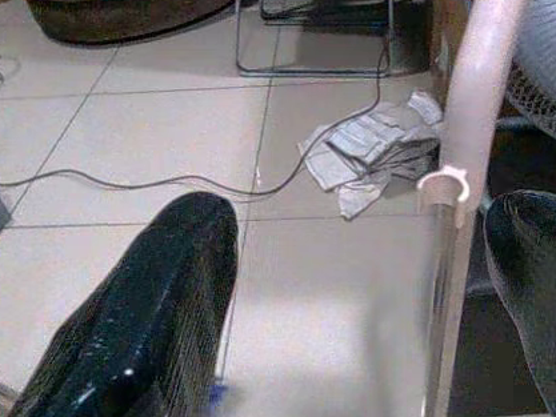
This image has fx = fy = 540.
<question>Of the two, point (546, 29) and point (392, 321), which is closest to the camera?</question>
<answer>point (546, 29)</answer>
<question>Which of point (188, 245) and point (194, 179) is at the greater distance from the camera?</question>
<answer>point (194, 179)</answer>
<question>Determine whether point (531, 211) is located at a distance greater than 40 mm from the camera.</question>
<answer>Yes.</answer>
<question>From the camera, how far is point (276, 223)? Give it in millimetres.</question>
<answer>1134</answer>
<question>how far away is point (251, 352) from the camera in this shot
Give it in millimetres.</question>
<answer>939</answer>
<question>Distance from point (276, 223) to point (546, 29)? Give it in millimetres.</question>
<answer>706</answer>
